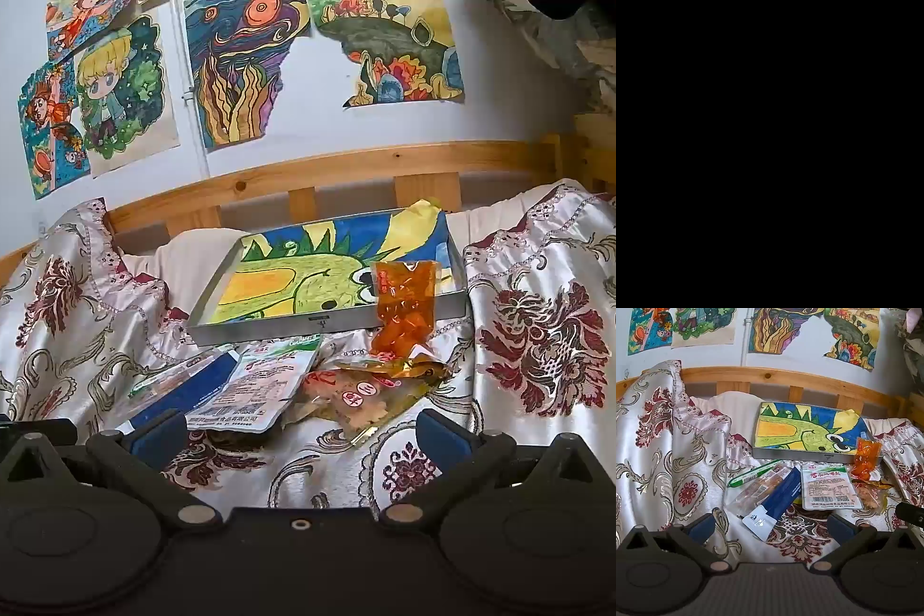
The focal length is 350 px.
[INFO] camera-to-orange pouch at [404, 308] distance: 346 mm.
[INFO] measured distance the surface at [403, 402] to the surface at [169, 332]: 348 mm.
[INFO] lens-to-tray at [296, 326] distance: 413 mm.
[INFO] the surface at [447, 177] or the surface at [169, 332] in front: The surface at [169, 332].
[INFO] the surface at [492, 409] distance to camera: 207 mm.
